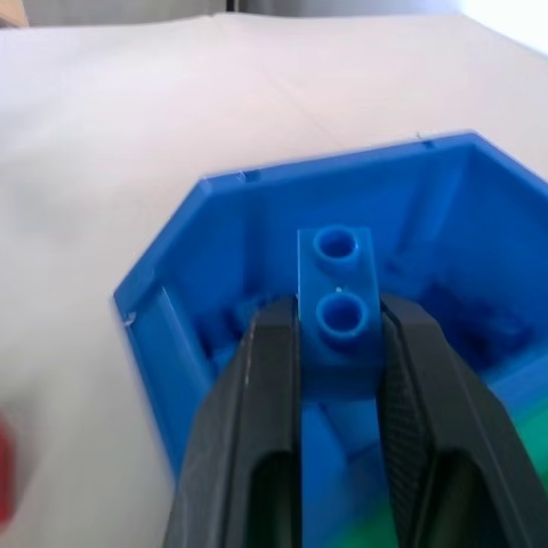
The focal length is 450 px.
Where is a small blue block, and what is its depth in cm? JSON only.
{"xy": [343, 348], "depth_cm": 7.9}
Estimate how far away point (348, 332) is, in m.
0.08
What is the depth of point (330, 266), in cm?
9.0
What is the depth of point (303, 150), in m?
0.36
